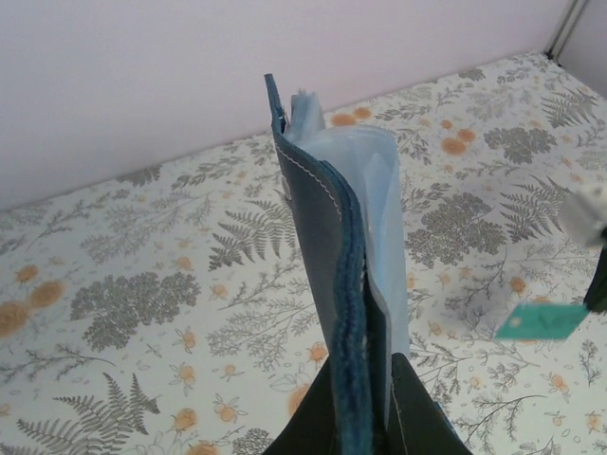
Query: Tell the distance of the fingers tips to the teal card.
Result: roughly 33.1 centimetres
